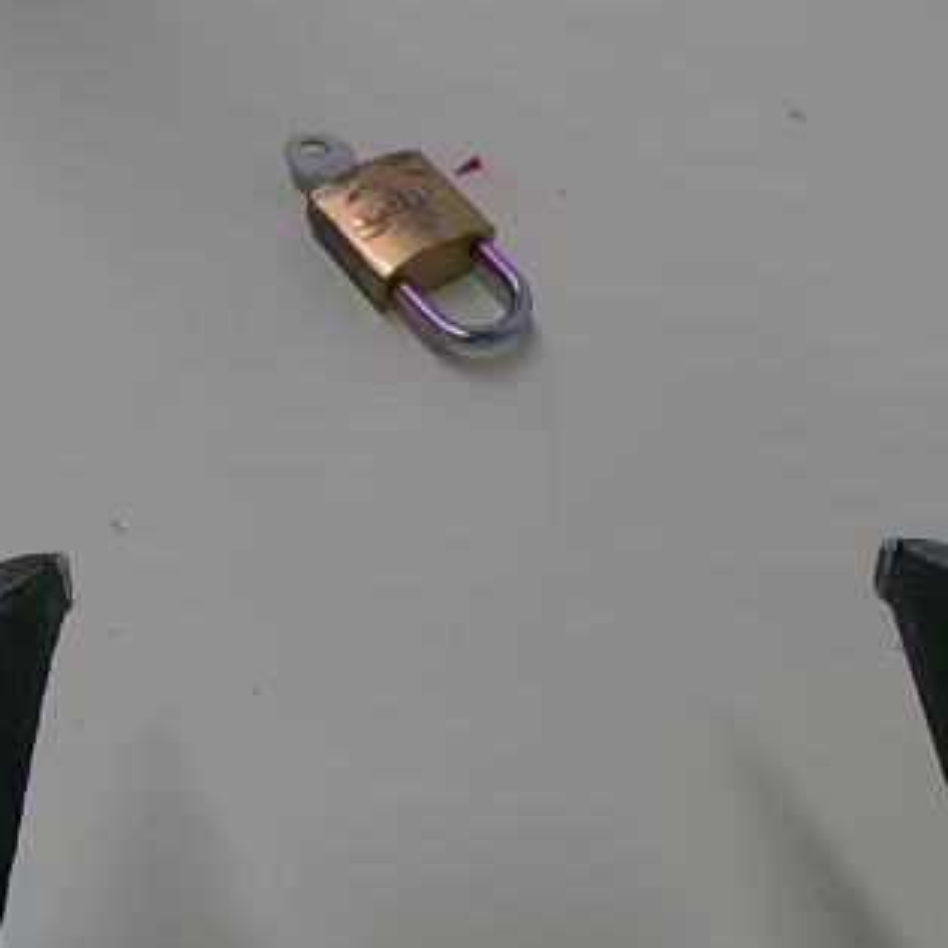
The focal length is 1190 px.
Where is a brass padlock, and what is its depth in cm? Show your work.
Position in the image: (395, 224)
Opposite edges: (355, 283), (460, 192)
Apparent size = √((460 - 355)² + (283 - 192)²) = 139 px
Physical size ≈ 2.4 cm
Distance from the camera = focal length · physical size / apparent size = 1190 · 2.4 / 139 = 20.5 cm
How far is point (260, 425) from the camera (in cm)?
18.5
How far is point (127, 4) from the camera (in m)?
0.238
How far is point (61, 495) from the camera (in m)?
0.174
